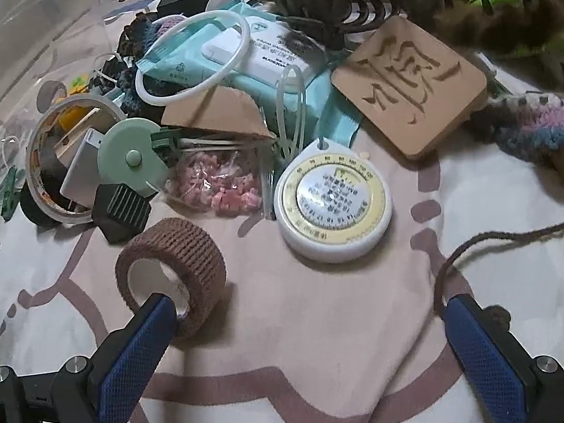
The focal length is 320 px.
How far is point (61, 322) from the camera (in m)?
0.129
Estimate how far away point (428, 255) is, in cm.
12.5
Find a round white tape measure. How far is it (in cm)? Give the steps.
Position in the image: (333, 202)
Endpoints: (283, 173), (379, 239)
Apparent span = √((379 − 283)² + (239 − 173)²) = 116 px
True span ≈ 5.1 cm
Distance from the camera = focal length × true span ÷ apparent span = 320 × 5.1 ÷ 116 = 14.1 cm
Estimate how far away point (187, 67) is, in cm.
16.7
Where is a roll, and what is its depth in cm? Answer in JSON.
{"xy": [174, 258], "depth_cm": 10.2}
